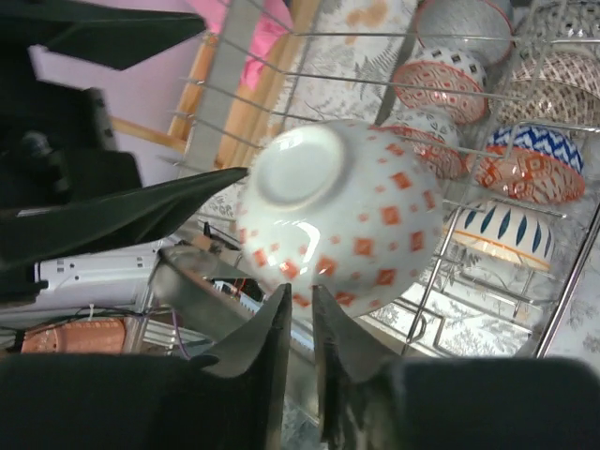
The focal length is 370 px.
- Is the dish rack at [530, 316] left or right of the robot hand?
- Right for the dish rack at [530, 316].
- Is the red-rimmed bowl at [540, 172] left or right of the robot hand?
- Right for the red-rimmed bowl at [540, 172].
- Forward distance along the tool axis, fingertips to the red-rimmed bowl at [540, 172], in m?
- Close to 0.205 m.
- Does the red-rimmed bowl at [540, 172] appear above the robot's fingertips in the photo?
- Yes.
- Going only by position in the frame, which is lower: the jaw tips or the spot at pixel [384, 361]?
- In the frame, the spot at pixel [384, 361] appears lower than the jaw tips.
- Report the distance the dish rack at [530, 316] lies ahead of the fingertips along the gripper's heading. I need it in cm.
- Around 12.6 cm forward.
